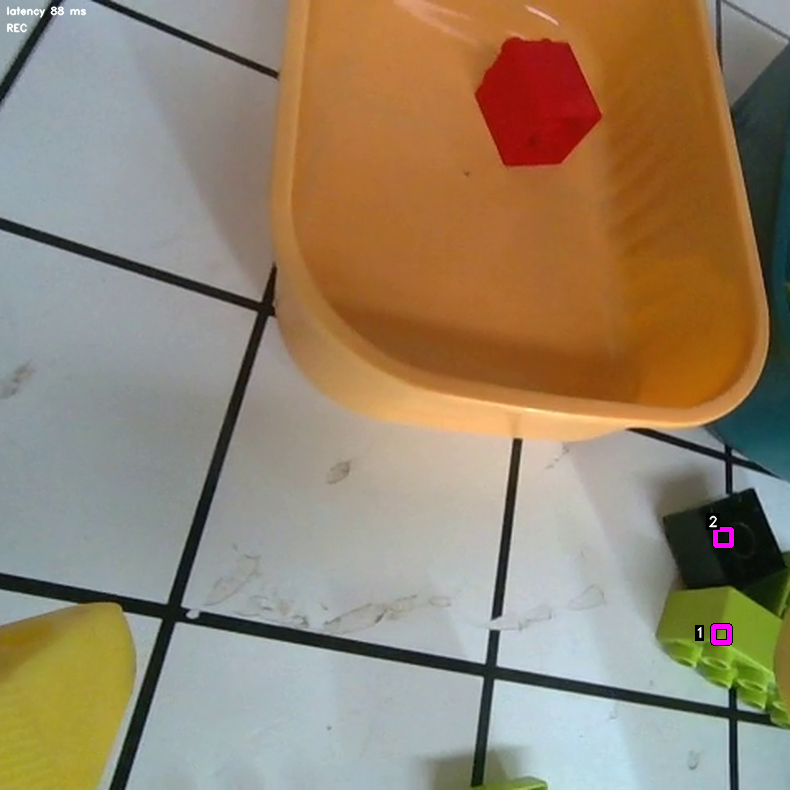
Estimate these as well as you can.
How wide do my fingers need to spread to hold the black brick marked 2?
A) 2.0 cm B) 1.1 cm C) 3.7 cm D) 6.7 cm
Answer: C
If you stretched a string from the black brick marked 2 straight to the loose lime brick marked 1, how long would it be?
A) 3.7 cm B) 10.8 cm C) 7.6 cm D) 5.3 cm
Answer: A
